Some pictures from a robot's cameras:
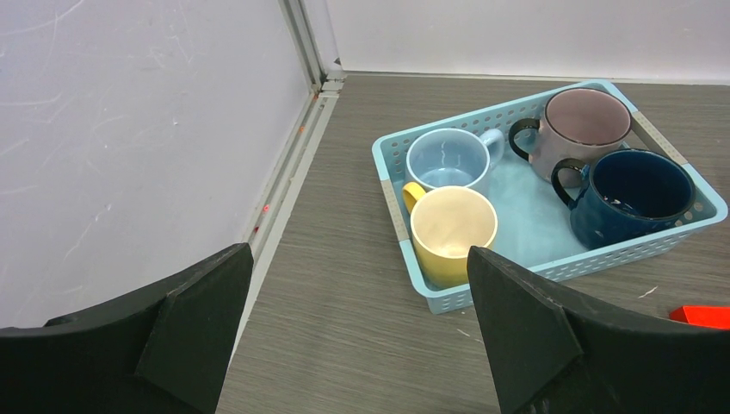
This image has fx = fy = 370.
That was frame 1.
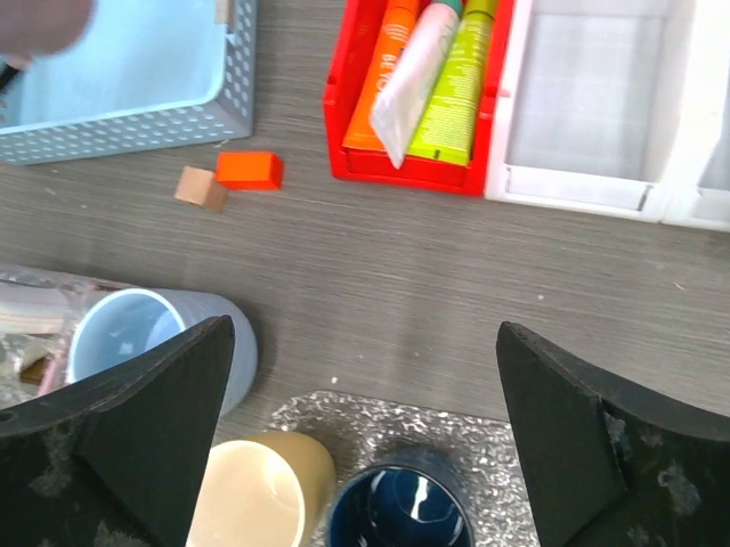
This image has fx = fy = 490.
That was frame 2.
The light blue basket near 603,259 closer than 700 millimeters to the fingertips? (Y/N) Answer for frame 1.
Y.
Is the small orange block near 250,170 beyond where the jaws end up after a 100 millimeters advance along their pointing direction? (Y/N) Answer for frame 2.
Y.
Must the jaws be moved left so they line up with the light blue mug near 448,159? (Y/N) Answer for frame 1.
N.
